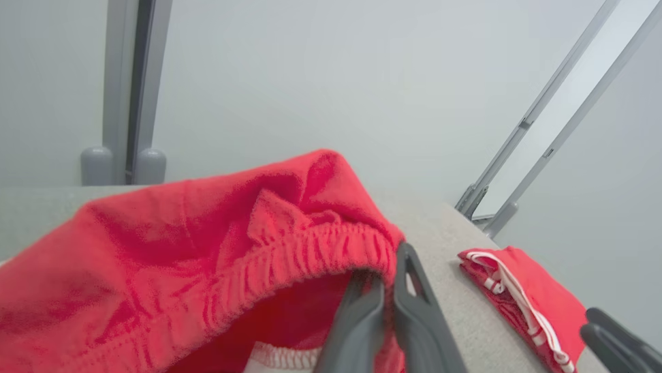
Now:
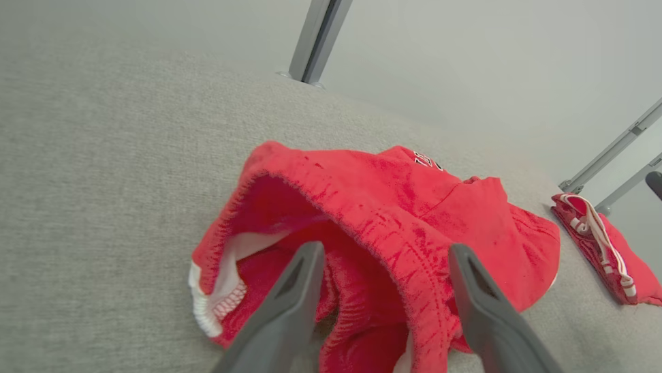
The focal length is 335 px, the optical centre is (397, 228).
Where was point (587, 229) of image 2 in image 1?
[504, 290]
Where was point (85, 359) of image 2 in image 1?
out of view
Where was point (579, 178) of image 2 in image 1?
[484, 179]
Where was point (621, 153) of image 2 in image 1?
[516, 149]
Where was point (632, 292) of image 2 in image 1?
[570, 368]
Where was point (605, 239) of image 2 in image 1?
[525, 301]
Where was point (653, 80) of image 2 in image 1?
[531, 75]
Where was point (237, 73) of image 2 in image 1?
out of view
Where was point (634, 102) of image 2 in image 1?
[518, 99]
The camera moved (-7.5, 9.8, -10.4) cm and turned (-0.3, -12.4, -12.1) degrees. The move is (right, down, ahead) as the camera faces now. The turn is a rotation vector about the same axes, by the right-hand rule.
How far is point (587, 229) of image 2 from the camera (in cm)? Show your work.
Same point in image 1: (504, 290)
Lens distortion: small
Without the rotation = (504, 290) rotated by (0.3, 12.4, 12.1) degrees = (573, 325)
Parallax in y = 325 - 229 = 96 px
Pixels from centre = 325 - 228 = 97 px
Depth = (focal length * move down - pixels from centre * move ahead) / parallax = (335 * 9.8 - 97 * (-10.4)) / 96 = (3283 - (-1008.8)) / 96 = 4291.8 / 96 = 44.7 cm
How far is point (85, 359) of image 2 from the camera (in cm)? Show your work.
Same point in image 1: out of view, so can't triangulate
Estimated depth ~ 12.8 cm
